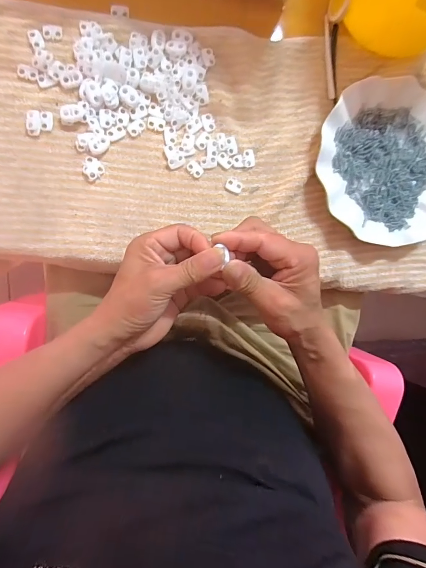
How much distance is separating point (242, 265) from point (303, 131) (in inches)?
7.98

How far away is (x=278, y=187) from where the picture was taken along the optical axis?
370 millimetres

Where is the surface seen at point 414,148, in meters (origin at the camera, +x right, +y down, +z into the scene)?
(0.237, -0.161, 0.402)

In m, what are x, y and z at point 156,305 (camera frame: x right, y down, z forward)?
(-0.046, 0.017, 0.256)

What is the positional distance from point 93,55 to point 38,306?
10.89 inches

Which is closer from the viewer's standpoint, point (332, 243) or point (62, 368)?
point (62, 368)

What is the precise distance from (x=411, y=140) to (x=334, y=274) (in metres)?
0.184

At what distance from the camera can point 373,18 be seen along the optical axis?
343 mm

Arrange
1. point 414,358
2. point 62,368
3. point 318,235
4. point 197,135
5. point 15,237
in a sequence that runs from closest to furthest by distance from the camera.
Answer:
1. point 62,368
2. point 15,237
3. point 197,135
4. point 318,235
5. point 414,358

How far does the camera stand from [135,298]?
0.836ft

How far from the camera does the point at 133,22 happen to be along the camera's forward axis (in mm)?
330

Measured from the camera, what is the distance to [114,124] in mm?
325

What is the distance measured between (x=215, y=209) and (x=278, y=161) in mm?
92

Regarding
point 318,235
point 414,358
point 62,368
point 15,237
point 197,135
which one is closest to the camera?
point 62,368

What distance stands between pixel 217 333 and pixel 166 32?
13.39 inches

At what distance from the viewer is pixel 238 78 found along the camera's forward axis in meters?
0.360

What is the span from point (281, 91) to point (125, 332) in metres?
0.310

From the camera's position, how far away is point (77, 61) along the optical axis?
0.312 metres

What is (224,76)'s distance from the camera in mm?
358

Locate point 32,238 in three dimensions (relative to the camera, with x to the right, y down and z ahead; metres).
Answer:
(-0.182, -0.046, 0.310)

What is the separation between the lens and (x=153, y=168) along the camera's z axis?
33.9 centimetres

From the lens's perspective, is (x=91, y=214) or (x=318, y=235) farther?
(x=318, y=235)

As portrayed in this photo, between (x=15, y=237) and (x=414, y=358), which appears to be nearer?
(x=15, y=237)
